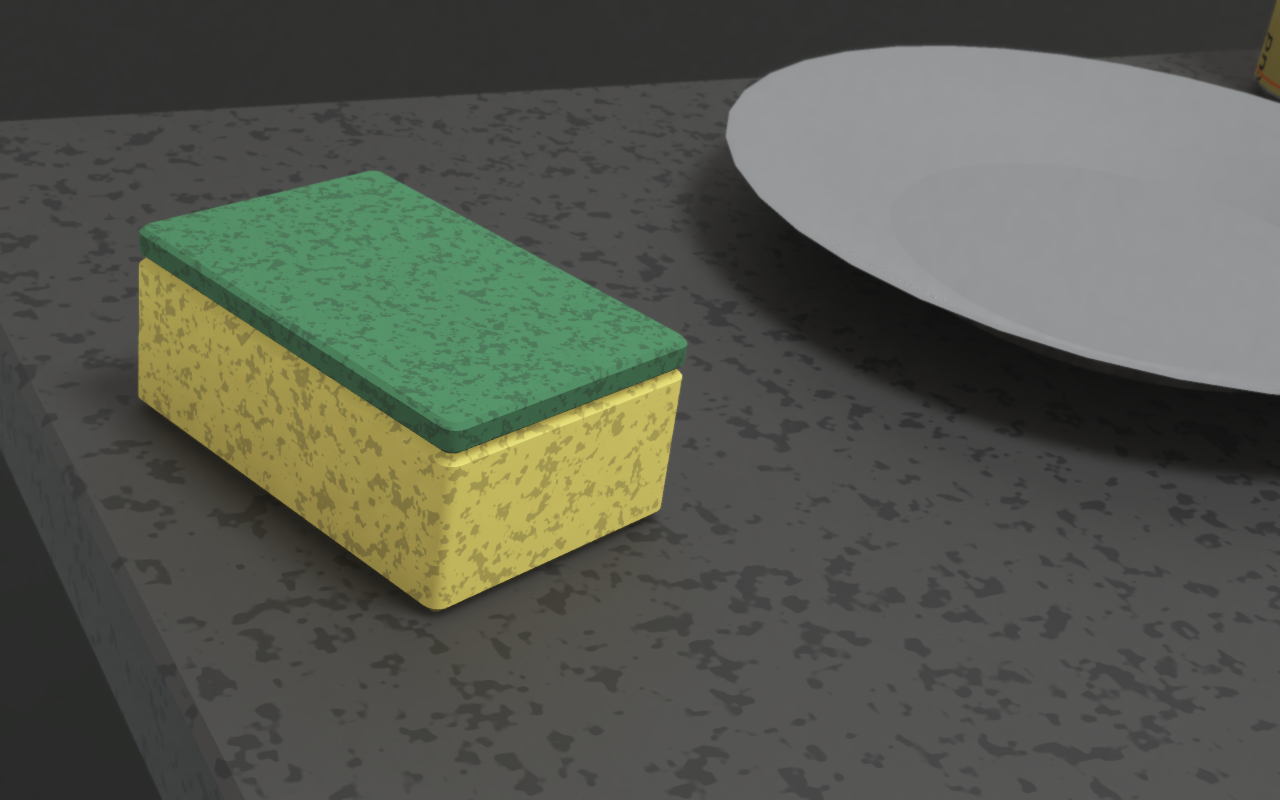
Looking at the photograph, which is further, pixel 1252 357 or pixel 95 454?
pixel 1252 357

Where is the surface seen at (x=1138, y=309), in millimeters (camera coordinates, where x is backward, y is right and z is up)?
(-475, 127, 23)

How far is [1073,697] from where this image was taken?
1.088 feet

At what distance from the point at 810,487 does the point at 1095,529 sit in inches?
2.33

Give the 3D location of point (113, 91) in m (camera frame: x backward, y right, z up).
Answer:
(-0.800, -0.225, 0.132)

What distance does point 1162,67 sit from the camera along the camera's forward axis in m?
0.68

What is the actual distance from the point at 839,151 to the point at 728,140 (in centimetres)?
5.1

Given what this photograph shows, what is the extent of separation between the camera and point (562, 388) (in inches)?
12.79

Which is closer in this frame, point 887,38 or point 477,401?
point 477,401

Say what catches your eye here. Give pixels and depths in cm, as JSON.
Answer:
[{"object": "sponge", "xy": [407, 379], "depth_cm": 31.9}]

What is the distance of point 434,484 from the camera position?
314 millimetres

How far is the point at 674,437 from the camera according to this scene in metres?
0.39

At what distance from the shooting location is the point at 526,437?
0.32m

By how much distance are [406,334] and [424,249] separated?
3.7cm

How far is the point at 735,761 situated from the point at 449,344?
3.52 inches

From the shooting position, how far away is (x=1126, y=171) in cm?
56.2

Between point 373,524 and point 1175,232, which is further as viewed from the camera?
point 1175,232

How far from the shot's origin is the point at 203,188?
1.550 feet
